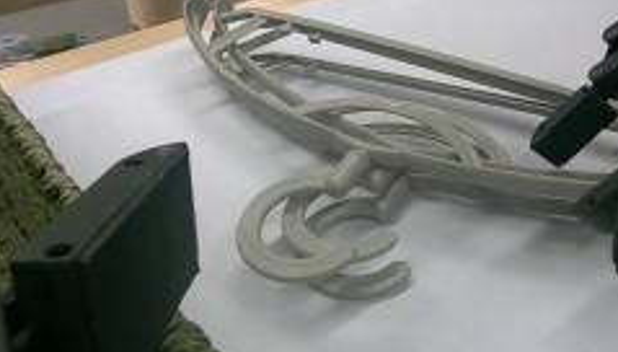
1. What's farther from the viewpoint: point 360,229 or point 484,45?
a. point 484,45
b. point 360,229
a
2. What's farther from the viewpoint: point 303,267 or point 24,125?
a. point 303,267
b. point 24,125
a
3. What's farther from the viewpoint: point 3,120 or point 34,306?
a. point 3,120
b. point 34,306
a
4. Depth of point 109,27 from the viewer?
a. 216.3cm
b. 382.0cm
a
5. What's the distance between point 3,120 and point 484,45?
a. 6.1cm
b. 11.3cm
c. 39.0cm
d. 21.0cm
c
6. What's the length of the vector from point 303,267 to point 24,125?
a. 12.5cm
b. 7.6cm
a
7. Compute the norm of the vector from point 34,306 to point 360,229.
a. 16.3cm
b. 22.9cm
b
